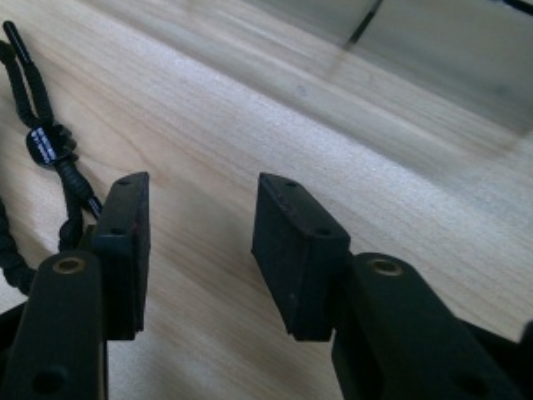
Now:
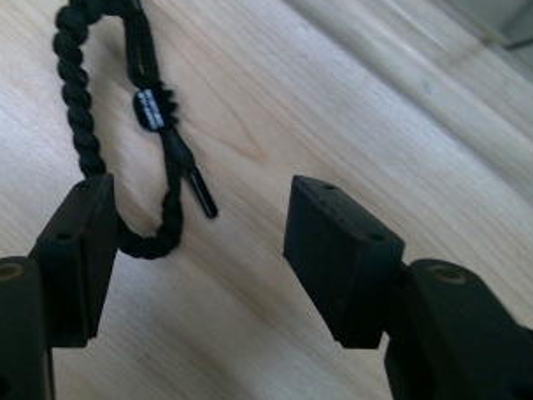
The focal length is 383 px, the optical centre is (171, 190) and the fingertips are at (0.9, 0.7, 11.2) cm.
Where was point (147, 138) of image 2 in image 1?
[48, 177]
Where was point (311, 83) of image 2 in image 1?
[195, 103]
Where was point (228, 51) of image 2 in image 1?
[116, 88]
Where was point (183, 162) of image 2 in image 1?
[79, 191]
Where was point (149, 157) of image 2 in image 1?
[53, 196]
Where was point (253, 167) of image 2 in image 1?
[154, 190]
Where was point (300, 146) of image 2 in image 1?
[197, 162]
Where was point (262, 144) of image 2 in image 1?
[159, 166]
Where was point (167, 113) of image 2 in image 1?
[60, 147]
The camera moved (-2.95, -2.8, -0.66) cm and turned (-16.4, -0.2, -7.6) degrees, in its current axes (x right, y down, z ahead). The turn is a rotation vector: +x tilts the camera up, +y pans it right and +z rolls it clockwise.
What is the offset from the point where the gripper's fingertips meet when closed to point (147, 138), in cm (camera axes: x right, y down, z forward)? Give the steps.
In image 1: (48, 177)
Lens distortion: small
Corrected for the turn = (48, 177) rotated by (16.4, 0.2, 7.6) degrees = (53, 46)
Disparity in x = 53 − 147 = -94 px
Pixels from centre = 53 − 171 = -118 px
Depth = (focal length × move right − pixels from centre × move ahead) ÷ disparity = (383 × (-2.95) − (-118) × (-0.66)) ÷ (-94) = (-1129.85 − 77.88) ÷ (-94) = -1207.73 ÷ (-94) = 12.8 cm
Right of the camera = (x − centre x) × depth ÷ focal length = (147 − 171) × 12.8 ÷ 383 = -0.8 cm
Down from the camera = (y − centre y) × depth ÷ focal length = (138 − 190) × 12.8 ÷ 383 = -1.7 cm
From the fingertips = (right, down, depth) − fingertips = (-0.8, -1.7, 12.8) − (0.9, 0.7, 11.2) = (-1.7, -2.4, 1.6) cm
Is that point where the fingertips would close? no
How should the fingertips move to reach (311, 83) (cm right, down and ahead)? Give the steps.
In image 1: (195, 103)
Lens distortion: small
Corrected for the turn = (195, 103) rotated by (16.4, 0.2, 7.6) degrees = (220, -19)
Disparity in y = -19 − 83 = -102 px
Pixels from centre = -19 − 190 = -209 px
Depth = (focal length × move down − pixels from centre × move ahead) ÷ disparity = (383 × (-2.8) − (-209) × (-0.66)) ÷ (-102) = (-1072.4 − 137.94) ÷ (-102) = -1210.34 ÷ (-102) = 11.9 cm
Right of the camera = (x − centre x) × depth ÷ focal length = (311 − 171) × 11.9 ÷ 383 = 4.3 cm
Down from the camera = (y − centre y) × depth ÷ focal length = (83 − 190) × 11.9 ÷ 383 = -3.3 cm
From the fingertips = (right, down, depth) − fingertips = (4.3, -3.3, 11.9) − (0.9, 0.7, 11.2) = (3.4, -4.0, 0.7) cm
Is that point where the fingertips would close? no
